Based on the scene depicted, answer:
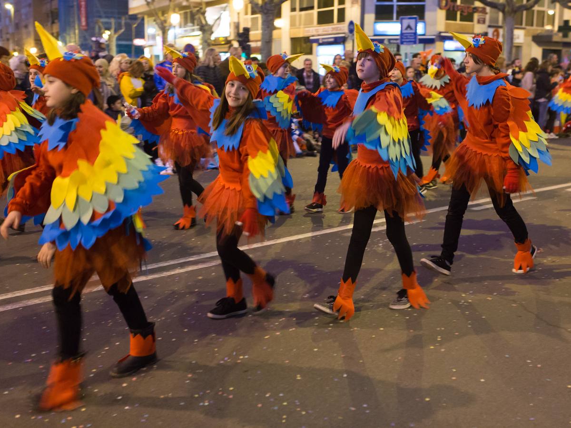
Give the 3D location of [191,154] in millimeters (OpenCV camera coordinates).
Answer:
(-1048, -663, 7186)

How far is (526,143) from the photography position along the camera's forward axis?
5229 mm

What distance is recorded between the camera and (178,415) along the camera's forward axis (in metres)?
3.44

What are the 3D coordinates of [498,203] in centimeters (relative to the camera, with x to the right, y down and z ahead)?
(183, -9, 548)

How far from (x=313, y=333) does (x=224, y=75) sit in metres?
9.62

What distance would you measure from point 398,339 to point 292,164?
329 inches

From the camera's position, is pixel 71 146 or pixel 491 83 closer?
pixel 71 146

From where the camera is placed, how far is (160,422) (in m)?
3.38

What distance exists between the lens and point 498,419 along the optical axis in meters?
3.36

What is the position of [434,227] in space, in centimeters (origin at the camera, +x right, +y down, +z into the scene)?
(173, 16, 747)

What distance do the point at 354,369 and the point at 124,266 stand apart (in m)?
1.52

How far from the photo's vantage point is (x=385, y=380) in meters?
3.81

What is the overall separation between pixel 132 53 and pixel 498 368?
254 feet

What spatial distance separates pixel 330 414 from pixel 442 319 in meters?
1.61

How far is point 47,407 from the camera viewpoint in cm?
350

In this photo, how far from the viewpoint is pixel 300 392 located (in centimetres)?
367

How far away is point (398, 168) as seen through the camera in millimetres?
4565

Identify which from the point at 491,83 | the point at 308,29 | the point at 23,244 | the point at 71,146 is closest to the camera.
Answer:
the point at 71,146

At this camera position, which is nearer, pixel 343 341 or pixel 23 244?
pixel 343 341

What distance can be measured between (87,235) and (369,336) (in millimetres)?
2075

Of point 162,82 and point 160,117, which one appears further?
point 162,82

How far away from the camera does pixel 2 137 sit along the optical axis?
595 cm

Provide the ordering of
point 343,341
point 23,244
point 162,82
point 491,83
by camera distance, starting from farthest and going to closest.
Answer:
point 162,82 → point 23,244 → point 491,83 → point 343,341
